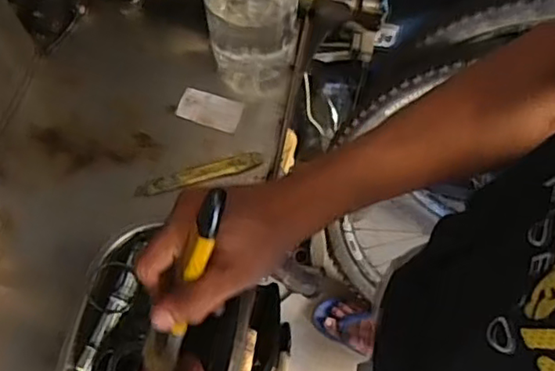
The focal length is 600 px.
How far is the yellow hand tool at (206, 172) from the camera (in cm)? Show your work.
Opposite edges: (134, 195), (263, 157)
Real size parallel to the image plane ≈ 13.8 cm
Size in the image = sqrt((263 - 134)^2 + (195 - 157)^2) = 134 px
Distance = focal length * real size / size in the image = 600 * 13.8 / 134 = 61.8 cm
